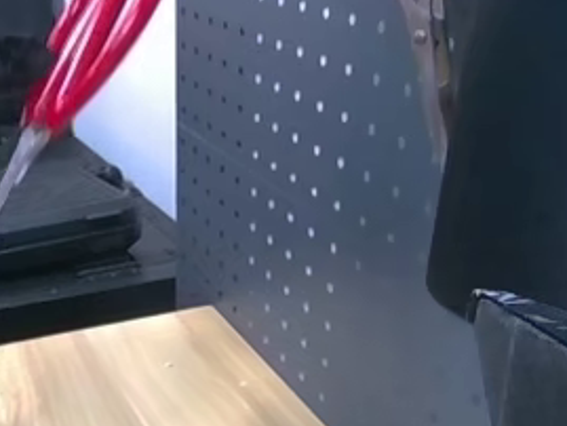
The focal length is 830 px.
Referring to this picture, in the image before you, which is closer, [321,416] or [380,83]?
[380,83]

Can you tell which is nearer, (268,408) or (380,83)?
(380,83)

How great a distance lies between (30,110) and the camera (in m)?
0.30

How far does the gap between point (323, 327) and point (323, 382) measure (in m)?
0.03

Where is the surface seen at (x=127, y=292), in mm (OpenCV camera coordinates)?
(-170, 86, 898)

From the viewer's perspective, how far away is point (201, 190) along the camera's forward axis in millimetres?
617

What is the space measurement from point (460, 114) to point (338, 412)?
1.005 feet

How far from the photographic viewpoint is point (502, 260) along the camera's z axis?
191 mm

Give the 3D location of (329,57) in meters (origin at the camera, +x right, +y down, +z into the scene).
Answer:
(0.023, -0.080, 0.444)

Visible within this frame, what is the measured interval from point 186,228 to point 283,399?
0.623 feet

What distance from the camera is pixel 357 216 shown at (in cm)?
43.8

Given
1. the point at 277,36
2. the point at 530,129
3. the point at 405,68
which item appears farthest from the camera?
the point at 277,36

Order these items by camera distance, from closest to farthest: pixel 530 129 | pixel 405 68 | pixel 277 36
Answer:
pixel 530 129
pixel 405 68
pixel 277 36

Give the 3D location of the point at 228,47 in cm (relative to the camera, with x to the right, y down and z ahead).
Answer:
(-3.6, -10.6, 54.5)

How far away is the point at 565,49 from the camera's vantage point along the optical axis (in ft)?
0.57

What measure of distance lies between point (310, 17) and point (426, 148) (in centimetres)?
11.3

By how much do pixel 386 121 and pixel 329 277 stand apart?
0.337 ft

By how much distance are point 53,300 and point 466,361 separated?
58.0cm

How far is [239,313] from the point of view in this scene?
0.58 metres

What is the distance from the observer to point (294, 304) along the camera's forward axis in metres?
0.51

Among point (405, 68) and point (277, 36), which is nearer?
point (405, 68)

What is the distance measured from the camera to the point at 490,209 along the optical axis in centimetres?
19.1

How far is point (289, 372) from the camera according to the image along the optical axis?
0.52m
